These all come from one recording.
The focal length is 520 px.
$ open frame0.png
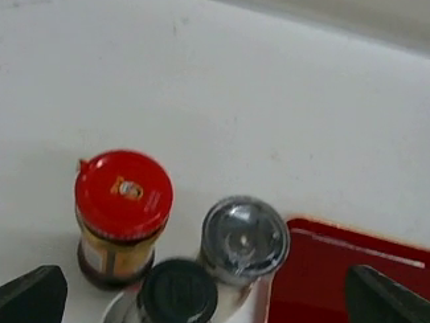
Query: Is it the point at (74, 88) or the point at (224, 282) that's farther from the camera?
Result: the point at (74, 88)
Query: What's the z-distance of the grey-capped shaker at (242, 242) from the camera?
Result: 349 mm
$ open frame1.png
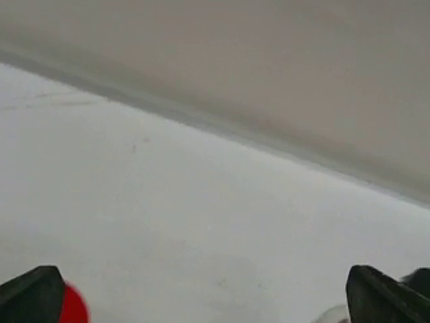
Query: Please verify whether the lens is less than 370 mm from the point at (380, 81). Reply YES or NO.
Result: NO
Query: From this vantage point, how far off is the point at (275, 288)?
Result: 535 mm
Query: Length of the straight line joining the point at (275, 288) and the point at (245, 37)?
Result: 284 mm
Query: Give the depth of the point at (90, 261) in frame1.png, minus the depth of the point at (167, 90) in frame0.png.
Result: -80 mm
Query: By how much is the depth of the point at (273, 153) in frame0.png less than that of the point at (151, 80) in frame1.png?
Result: 114 mm
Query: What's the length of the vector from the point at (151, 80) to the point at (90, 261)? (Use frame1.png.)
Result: 272 mm
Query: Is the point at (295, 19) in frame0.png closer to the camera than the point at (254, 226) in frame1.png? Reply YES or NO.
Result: NO
